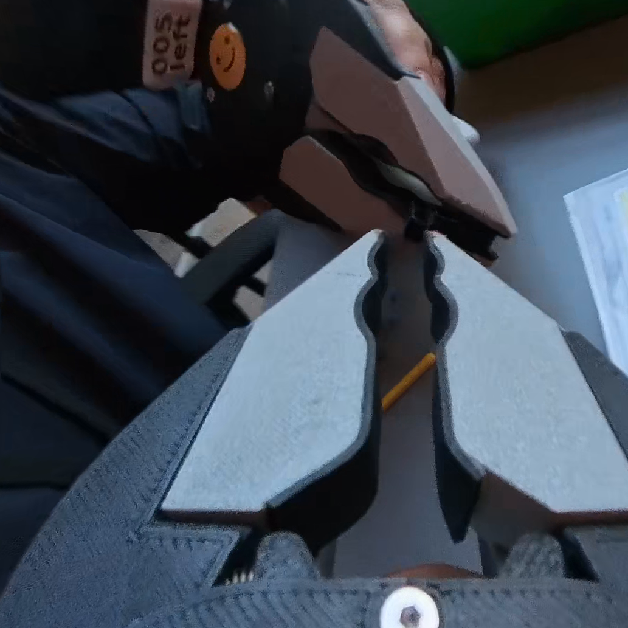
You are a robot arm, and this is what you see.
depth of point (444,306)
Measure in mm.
103 millimeters
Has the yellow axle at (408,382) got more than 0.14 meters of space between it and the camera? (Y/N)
Y
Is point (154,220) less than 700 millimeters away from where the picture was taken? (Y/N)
Y
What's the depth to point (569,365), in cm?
8 centimeters
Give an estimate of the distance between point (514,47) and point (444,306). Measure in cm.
28 centimeters
